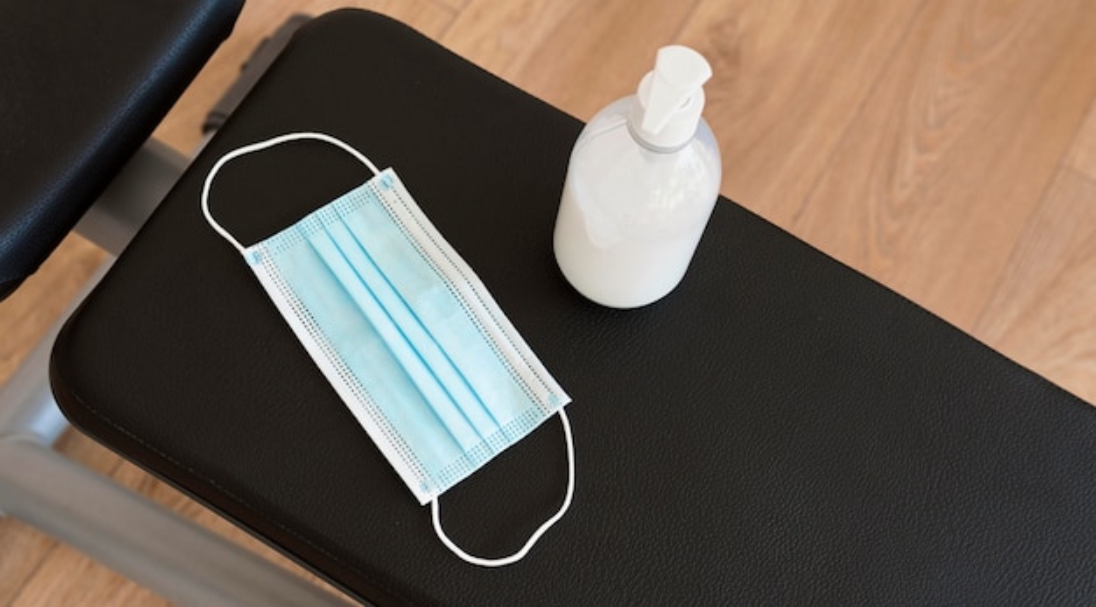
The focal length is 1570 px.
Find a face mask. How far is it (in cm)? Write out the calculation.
Pixel: (405, 336)
Edge pixels: (254, 144), (552, 522)
Size in the image = √((552 − 254)² + (522 − 144)²) = 481 px
True size ≈ 26.2 cm
Distance from the camera = focal length × true size / size in the image = 1570 × 26.2 / 481 = 85.5 cm
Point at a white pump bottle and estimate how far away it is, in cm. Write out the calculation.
Pixel: (641, 189)
Edge pixels: (603, 301), (687, 49)
Size in the image = √((687 − 603)² + (301 − 49)²) = 266 px
True size ≈ 13.5 cm
Distance from the camera = focal length × true size / size in the image = 1570 × 13.5 / 266 = 79.7 cm
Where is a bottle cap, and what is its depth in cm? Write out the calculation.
Pixel: (671, 98)
Edge pixels: (653, 146), (688, 48)
Size in the image = √((688 − 653)² + (146 − 48)²) = 104 px
True size ≈ 5.0 cm
Distance from the camera = focal length × true size / size in the image = 1570 × 5.0 / 104 = 75.5 cm
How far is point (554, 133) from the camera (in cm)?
91.7
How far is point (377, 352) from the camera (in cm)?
84.9
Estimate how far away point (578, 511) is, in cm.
82.6
